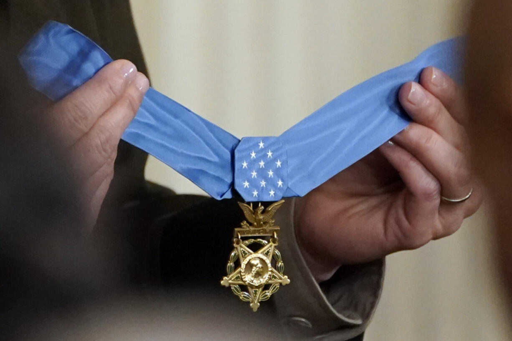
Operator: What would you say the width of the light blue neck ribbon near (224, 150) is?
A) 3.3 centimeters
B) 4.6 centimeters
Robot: A) 3.3 centimeters
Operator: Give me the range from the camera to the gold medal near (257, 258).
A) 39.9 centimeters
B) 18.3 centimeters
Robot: A) 39.9 centimeters
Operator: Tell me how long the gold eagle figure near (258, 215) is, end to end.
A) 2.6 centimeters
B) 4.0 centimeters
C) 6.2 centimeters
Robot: A) 2.6 centimeters
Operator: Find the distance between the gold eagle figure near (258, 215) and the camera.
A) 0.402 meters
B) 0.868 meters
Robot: A) 0.402 meters
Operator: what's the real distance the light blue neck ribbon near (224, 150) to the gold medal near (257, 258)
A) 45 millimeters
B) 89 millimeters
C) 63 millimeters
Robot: C) 63 millimeters
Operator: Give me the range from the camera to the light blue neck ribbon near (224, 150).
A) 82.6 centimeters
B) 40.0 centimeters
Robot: B) 40.0 centimeters
